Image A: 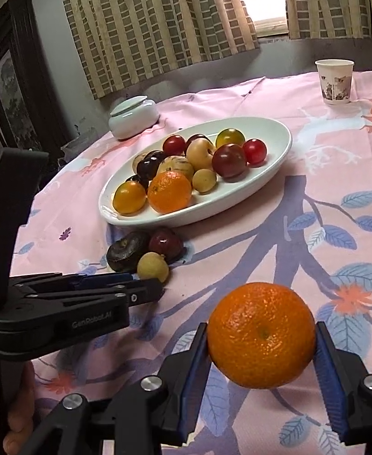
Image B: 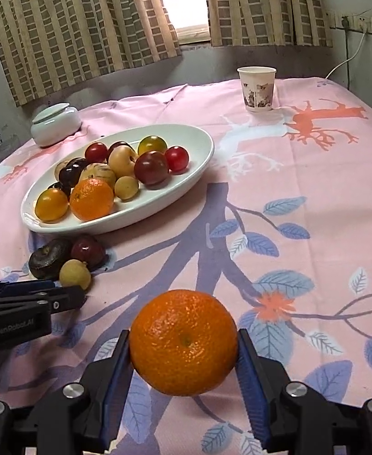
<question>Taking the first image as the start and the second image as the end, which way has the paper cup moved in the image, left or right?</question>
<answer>Left</answer>
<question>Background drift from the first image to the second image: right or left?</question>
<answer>Left</answer>
